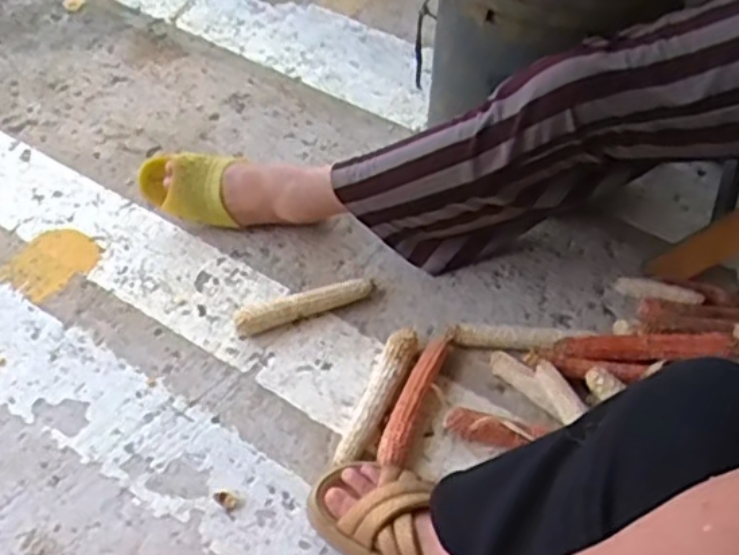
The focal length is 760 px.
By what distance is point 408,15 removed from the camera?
1512mm

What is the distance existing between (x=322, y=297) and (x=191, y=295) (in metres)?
0.18

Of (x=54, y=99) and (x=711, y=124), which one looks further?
(x=54, y=99)

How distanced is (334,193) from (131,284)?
11.73 inches

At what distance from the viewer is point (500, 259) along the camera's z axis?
1.08 m

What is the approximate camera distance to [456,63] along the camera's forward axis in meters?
1.03

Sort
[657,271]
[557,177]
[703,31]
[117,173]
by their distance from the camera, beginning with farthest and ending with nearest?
[117,173] → [657,271] → [557,177] → [703,31]

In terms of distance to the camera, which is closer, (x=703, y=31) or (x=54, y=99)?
(x=703, y=31)

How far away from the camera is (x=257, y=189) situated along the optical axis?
40.54 inches

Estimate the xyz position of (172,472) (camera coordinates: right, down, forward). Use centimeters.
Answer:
(-21.8, 21.5, 83.9)

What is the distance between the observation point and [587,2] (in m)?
0.85

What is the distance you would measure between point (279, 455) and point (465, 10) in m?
0.58

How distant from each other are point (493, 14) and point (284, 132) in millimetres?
446

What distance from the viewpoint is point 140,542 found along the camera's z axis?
0.78m

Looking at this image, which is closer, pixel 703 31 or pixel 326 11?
pixel 703 31

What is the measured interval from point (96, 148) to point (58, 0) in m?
0.50

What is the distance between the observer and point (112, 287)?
1.00m

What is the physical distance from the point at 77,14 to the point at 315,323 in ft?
2.97

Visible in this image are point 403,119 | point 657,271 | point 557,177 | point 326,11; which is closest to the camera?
point 557,177

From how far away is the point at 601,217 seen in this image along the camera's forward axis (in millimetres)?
1111

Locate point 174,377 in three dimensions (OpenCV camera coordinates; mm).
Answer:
(-237, 122, 918)

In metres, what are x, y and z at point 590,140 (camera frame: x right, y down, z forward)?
(0.241, -0.149, 0.839)

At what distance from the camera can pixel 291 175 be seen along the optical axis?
1.00 meters
